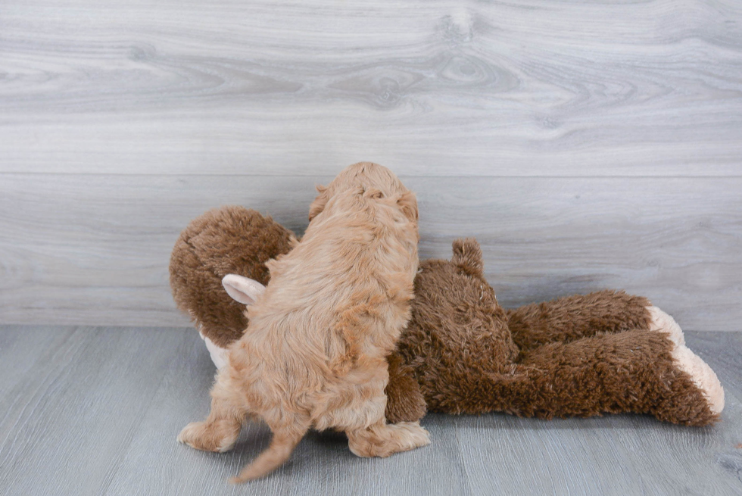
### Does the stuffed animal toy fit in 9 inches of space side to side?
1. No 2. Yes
2. Yes

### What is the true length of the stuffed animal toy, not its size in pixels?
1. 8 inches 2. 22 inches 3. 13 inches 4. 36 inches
2. 22 inches

